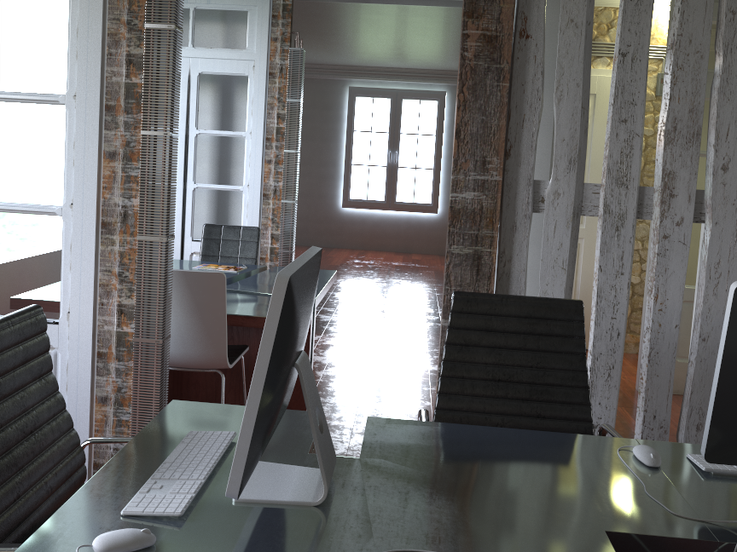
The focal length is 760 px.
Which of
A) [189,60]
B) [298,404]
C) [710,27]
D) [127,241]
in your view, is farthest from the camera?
[189,60]

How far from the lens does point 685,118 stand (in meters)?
2.64

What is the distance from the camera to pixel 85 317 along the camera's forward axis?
2941 mm

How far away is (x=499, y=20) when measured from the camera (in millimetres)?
2588

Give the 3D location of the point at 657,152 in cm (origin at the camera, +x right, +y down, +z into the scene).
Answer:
(102, -44, 268)

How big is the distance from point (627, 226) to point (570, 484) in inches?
49.9

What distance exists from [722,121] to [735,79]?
0.49ft

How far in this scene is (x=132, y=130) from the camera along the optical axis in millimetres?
2813

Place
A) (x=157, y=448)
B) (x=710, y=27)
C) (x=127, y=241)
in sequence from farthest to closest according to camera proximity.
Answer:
1. (x=127, y=241)
2. (x=710, y=27)
3. (x=157, y=448)

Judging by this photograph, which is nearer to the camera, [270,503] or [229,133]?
[270,503]

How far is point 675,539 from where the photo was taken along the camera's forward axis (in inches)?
59.3

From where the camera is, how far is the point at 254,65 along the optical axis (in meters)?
5.82

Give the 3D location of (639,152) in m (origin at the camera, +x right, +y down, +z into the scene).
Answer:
(0.96, -0.44, 2.67)

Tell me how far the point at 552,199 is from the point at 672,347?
69 cm

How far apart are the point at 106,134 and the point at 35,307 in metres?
1.19

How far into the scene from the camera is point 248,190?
5.97 m

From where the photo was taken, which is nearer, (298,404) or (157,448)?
(157,448)

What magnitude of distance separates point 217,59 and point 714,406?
5012 millimetres

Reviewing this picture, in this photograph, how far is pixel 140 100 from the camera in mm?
2794

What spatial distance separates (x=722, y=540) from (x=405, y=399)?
322 centimetres

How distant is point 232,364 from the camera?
351cm

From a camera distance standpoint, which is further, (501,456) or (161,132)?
(161,132)

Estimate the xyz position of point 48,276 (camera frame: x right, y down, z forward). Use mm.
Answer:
(-1261, 2, 2955)
